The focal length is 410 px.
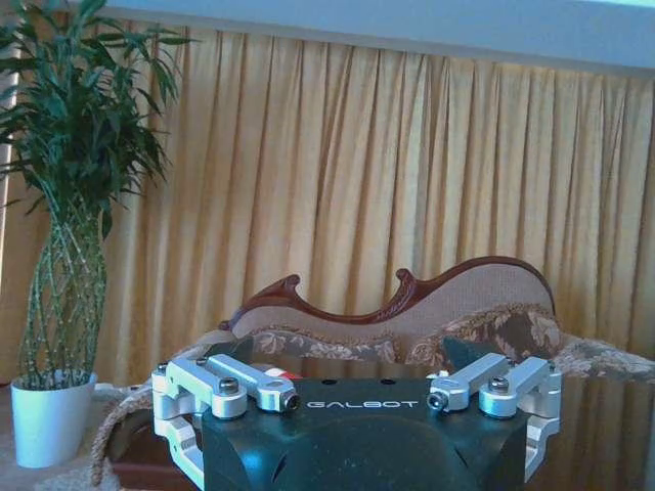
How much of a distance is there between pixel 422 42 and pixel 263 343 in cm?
202.4

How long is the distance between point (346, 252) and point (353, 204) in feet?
1.020

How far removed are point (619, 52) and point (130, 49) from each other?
8.547 feet

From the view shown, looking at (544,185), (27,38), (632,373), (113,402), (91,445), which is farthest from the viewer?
(544,185)

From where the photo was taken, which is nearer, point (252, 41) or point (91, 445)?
point (91, 445)

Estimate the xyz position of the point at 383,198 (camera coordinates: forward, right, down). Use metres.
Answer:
(2.582, 0.346, -0.330)

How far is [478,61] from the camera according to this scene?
2.650 metres

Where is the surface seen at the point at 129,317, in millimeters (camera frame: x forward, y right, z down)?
(2475, -1230, 414)

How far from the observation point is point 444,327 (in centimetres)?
187.9

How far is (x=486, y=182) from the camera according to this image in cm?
265.8

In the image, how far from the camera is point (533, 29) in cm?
210.8

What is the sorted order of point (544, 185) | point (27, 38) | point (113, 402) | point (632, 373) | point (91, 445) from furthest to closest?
point (544, 185) > point (113, 402) > point (91, 445) > point (27, 38) > point (632, 373)

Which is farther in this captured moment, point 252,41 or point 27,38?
point 252,41

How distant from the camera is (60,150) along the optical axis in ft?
5.615

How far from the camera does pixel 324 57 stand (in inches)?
101.14

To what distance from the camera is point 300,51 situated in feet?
8.411

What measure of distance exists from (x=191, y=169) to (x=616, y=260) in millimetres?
2871

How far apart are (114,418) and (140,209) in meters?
1.749

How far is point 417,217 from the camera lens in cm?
257.3

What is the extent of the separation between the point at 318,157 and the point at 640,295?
234.7 centimetres

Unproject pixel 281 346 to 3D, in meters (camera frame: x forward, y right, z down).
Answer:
(1.728, -0.202, 0.410)

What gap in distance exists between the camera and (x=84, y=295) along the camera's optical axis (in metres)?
1.828
